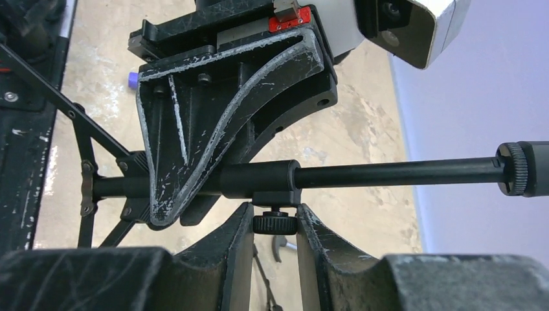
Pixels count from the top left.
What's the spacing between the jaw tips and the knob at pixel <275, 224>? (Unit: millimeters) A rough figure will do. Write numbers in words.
twenty-one millimetres

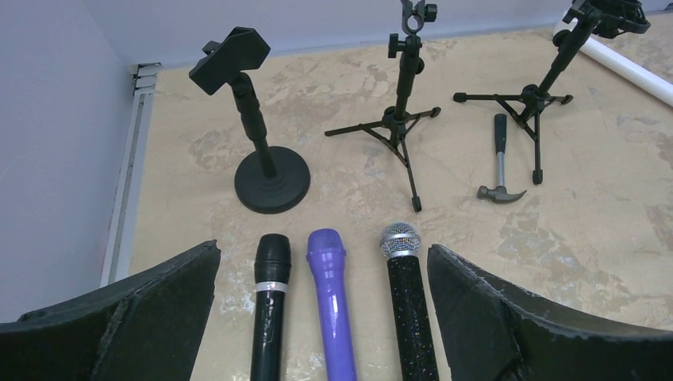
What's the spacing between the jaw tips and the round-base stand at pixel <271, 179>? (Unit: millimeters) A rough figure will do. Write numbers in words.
three hundred fifty-three millimetres

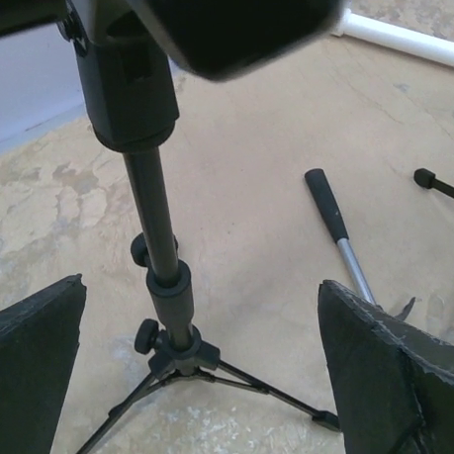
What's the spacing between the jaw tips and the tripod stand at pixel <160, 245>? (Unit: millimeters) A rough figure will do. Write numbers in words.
twenty-one millimetres

